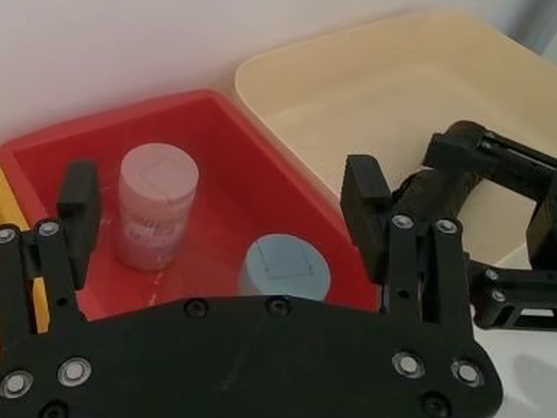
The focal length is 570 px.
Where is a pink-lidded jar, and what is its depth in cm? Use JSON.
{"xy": [159, 172], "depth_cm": 37.6}
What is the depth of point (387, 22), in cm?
62.6
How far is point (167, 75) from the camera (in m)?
0.468
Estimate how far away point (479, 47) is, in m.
0.654
